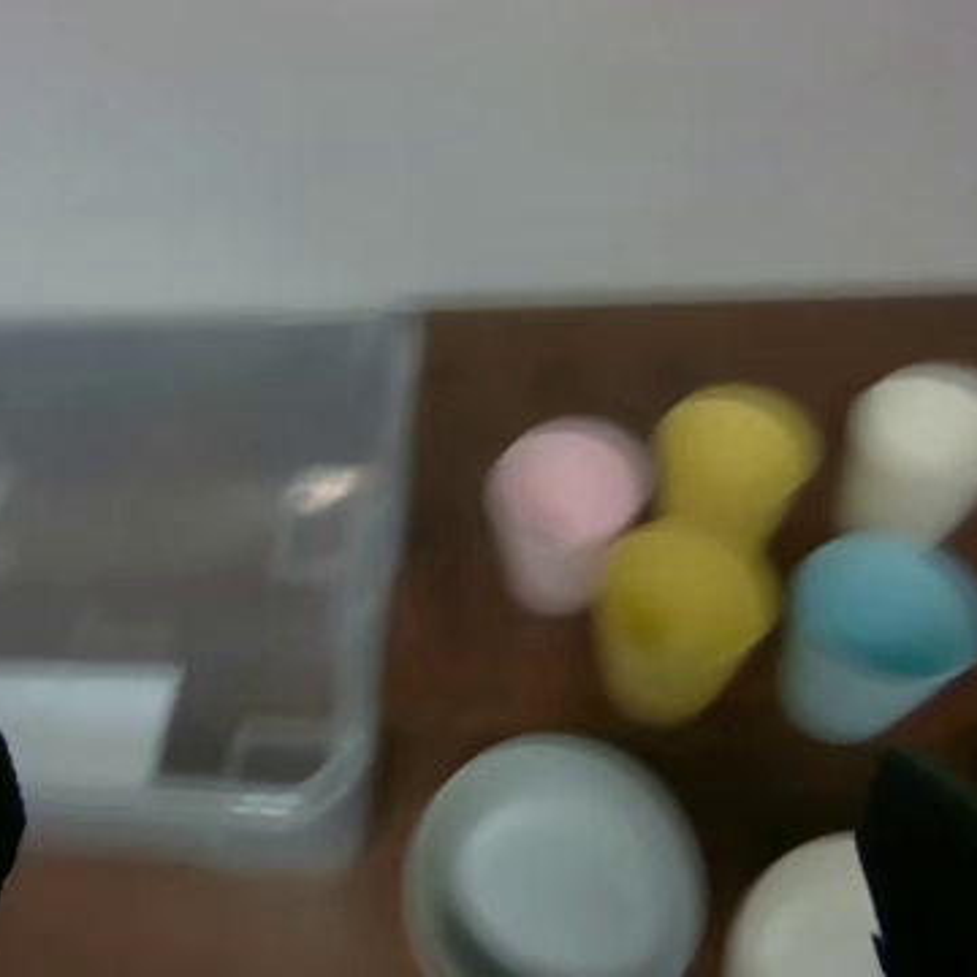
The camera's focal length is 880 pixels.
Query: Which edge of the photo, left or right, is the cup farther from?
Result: left
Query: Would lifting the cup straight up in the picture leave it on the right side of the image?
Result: yes
